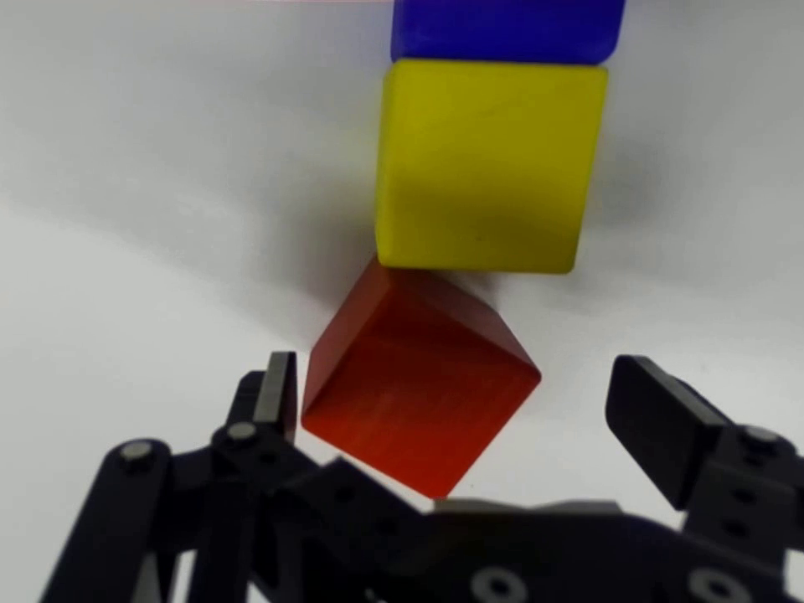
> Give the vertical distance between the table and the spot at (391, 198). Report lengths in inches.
The spot at (391, 198) is 1.9 inches above the table.
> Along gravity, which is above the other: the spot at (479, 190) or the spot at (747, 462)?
The one that's higher is the spot at (747, 462).
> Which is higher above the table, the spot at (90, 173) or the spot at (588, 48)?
The one that's higher is the spot at (588, 48).
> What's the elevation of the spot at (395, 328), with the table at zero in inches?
The spot at (395, 328) is 2.0 inches above the table.
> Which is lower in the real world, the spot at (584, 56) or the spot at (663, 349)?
Of the spot at (584, 56) and the spot at (663, 349), the spot at (663, 349) is lower.
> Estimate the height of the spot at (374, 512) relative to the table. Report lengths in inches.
Relative to the table, the height of the spot at (374, 512) is 4.7 inches.
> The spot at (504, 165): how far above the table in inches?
The spot at (504, 165) is 2.0 inches above the table.
